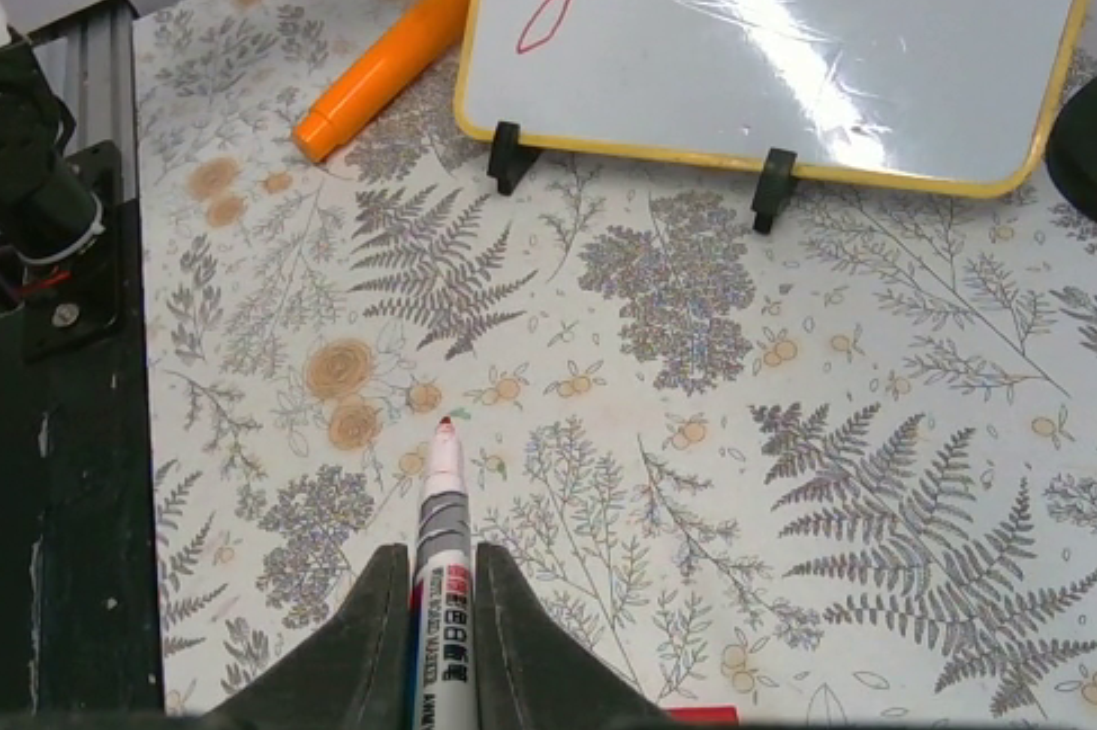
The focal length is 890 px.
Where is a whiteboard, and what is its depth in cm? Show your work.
Location: (888, 41)
Endpoints: (465, 48), (1071, 48)
Apparent span = 1071 − 465 = 606 px
Physical span ≈ 29.4 cm
Depth = focal length × physical span / apparent span = 890 × 29.4 / 606 = 43.2 cm
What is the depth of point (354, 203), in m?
0.550
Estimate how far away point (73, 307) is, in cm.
56.2
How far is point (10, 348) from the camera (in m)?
0.572
